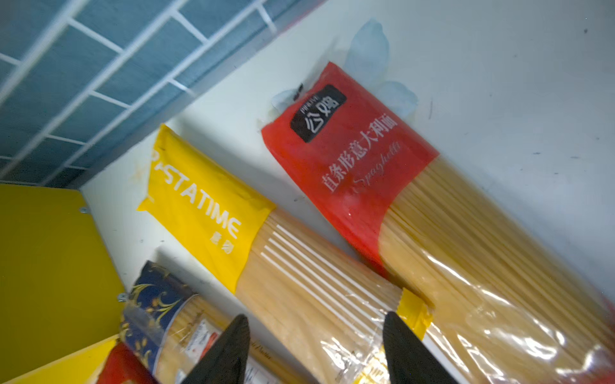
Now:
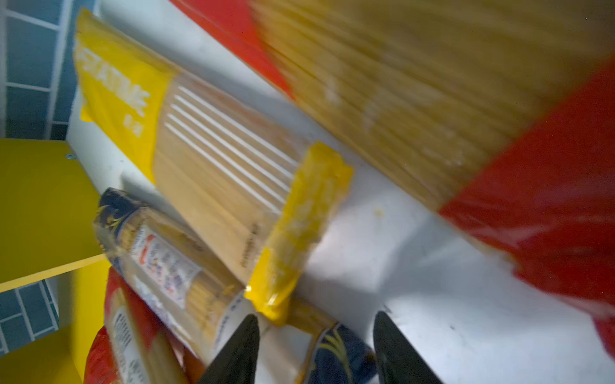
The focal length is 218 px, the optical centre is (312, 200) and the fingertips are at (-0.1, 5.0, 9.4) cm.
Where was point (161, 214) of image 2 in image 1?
[214, 308]
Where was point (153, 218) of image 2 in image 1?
[210, 313]
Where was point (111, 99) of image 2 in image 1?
[200, 214]
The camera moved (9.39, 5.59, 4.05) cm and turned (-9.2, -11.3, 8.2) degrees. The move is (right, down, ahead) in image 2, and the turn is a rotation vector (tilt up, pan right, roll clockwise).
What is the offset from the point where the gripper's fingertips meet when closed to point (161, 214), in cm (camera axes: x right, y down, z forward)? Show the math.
Same point in image 1: (214, 308)
Lens distortion: small
With the camera's turn undone = (214, 308) rotated by (9.2, 11.3, -8.2) degrees = (278, 271)
Disparity in x = 278 - 161 = 117 px
Pixels from centre = 278 - 312 = -34 px
Depth = (focal length * move right - pixels from centre * move ahead) / disparity = (218 * 9.39 - (-34) * 4.05) / 117 = (2047.02 - (-137.7)) / 117 = 2184.72 / 117 = 18.7 cm
Right of the camera = (x - centre x) * depth / focal length = (161 - 312) * 18.7 / 218 = -13.0 cm
Down from the camera = (y - centre y) * depth / focal length = (214 - 200) * 18.7 / 218 = 1.2 cm
From the fingertips = (right, down, depth) - fingertips = (-13.0, 1.2, 18.7) - (-0.1, 5.0, 9.4) = (-12.9, -3.8, 9.3) cm
Between the fingers? no
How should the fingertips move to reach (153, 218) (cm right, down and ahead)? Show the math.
Same point in image 1: (210, 313)
Lens distortion: small
With the camera's turn undone = (210, 313) rotated by (9.2, 11.3, -8.2) degrees = (276, 275)
Disparity in x = 276 - 153 = 123 px
Pixels from centre = 276 - 312 = -36 px
Depth = (focal length * move right - pixels from centre * move ahead) / disparity = (218 * 9.39 - (-36) * 4.05) / 123 = (2047.02 - (-145.8)) / 123 = 2192.82 / 123 = 17.8 cm
Right of the camera = (x - centre x) * depth / focal length = (153 - 312) * 17.8 / 218 = -13.0 cm
Down from the camera = (y - centre y) * depth / focal length = (218 - 200) * 17.8 / 218 = 1.5 cm
From the fingertips = (right, down, depth) - fingertips = (-13.0, 1.5, 17.8) - (-0.1, 5.0, 9.4) = (-12.9, -3.5, 8.4) cm
Between the fingers? no
